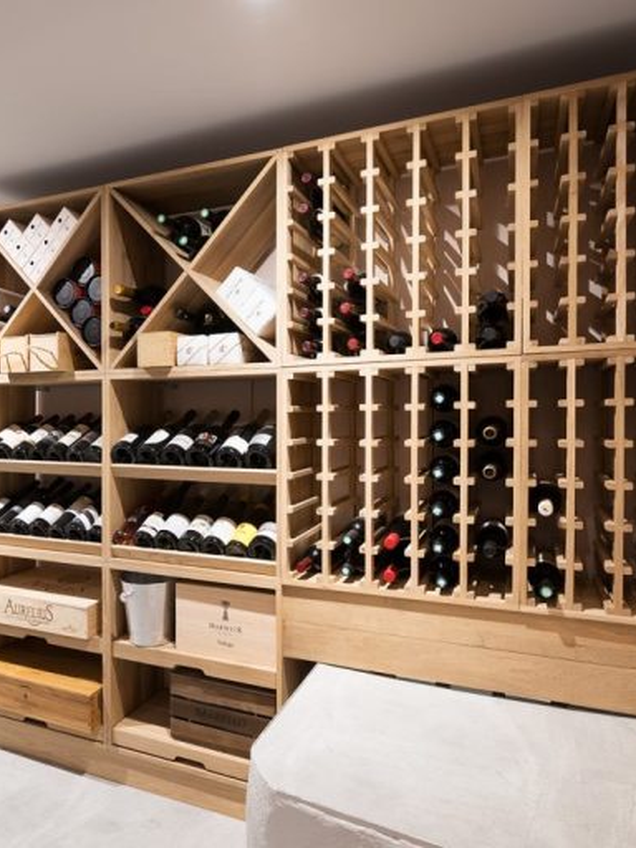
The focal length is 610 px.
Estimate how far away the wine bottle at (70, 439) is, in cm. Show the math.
Endpoints: (91, 413), (49, 460)
Actual span ≈ 24.5 cm
Span in the image = √((91 - 49)² + (460 - 413)²) = 63 px
Distance = focal length · actual span / span in the image = 610 · 24.5 / 63 = 237.2 cm
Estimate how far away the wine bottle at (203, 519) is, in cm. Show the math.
Endpoints: (222, 493), (190, 551)
Actual span ≈ 23.0 cm
Span in the image = √((222 - 190)² + (551 - 493)²) = 66 px
Distance = focal length · actual span / span in the image = 610 · 23.0 / 66 = 212.6 cm
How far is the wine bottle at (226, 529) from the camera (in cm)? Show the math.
Endpoints: (228, 503), (228, 555)
Actual span ≈ 17.6 cm
Span in the image = 555 - 503 = 52 px
Distance = focal length · actual span / span in the image = 610 · 17.6 / 52 = 206.5 cm
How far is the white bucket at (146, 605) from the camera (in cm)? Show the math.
Endpoints: (146, 574), (146, 647)
Actual span ≈ 26.2 cm
Span in the image = 647 - 574 = 73 px
Distance = focal length · actual span / span in the image = 610 · 26.2 / 73 = 218.9 cm
